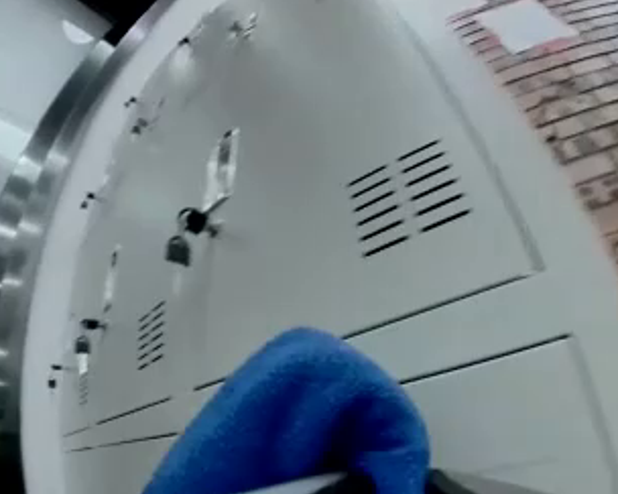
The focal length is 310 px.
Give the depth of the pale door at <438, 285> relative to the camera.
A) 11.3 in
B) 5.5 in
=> B)
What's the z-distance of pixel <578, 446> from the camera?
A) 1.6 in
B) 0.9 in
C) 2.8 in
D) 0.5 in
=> C)
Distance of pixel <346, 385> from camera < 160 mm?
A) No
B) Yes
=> B)
